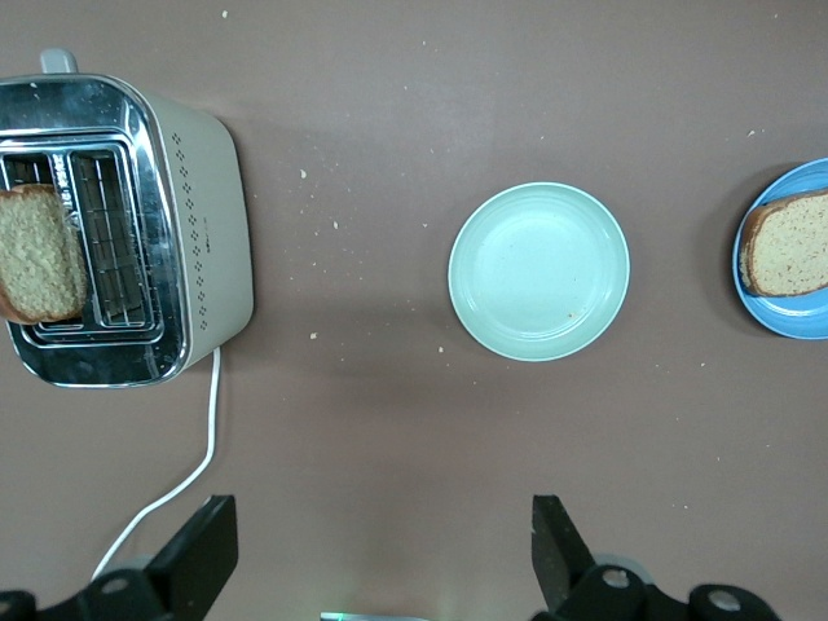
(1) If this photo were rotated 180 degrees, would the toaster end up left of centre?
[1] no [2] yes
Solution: 1
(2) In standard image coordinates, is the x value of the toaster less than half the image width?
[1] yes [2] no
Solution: 1
